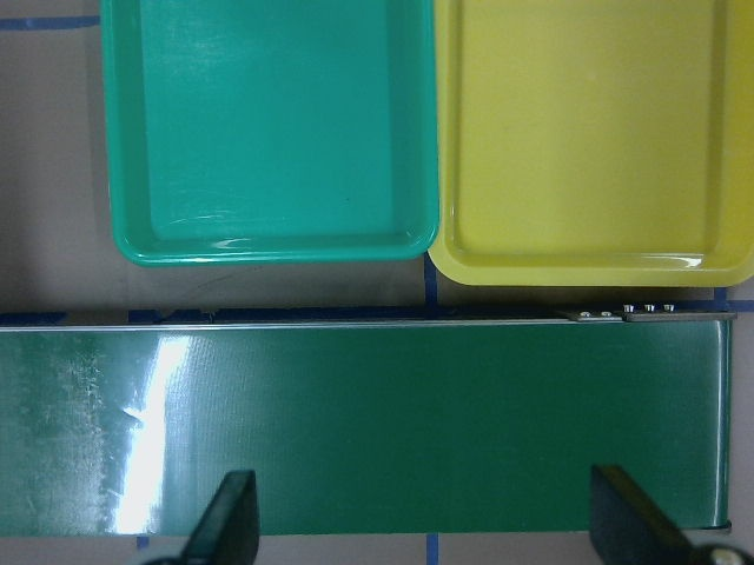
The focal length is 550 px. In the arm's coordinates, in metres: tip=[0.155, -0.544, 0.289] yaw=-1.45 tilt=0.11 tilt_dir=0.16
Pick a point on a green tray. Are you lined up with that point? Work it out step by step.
Green tray: at (273, 124)
Where the gripper would land: (399, 367)
Gap right in the image ≈ -0.094 m
Gap up in the image ≈ 0.185 m
Image right, in the arm's axes = (cos(yaw), sin(yaw)) = (cos(-1.45), sin(-1.45)) = (0.121, -0.993)
Image up, in the arm's axes = (-sin(yaw), cos(yaw)) = (0.993, 0.121)
Move = gap right × image right + gap up × image up = -0.094 × (0.121, -0.993) + 0.185 × (0.993, 0.121) = (0.172, 0.116) m
Goal = tip + move = (0.155, -0.544) + (0.172, 0.116) = (0.327, -0.428) m
Length of the move = √(0.172² + 0.116²) = 0.207 m
Lined up (within 0.02 m)? 0.207 ≥ 0.02, so no
